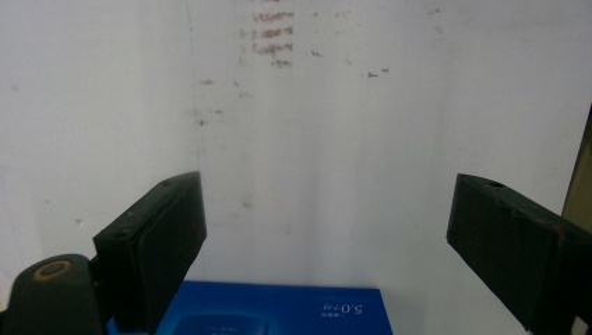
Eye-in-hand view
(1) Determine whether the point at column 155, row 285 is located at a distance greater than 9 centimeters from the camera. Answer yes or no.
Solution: No
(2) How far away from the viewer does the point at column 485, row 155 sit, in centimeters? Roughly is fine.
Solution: 24
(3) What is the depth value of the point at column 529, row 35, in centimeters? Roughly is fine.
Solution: 21
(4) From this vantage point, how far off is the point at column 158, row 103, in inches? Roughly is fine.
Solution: 9
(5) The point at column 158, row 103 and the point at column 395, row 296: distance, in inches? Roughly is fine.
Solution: 10
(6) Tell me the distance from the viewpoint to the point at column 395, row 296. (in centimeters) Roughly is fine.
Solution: 27
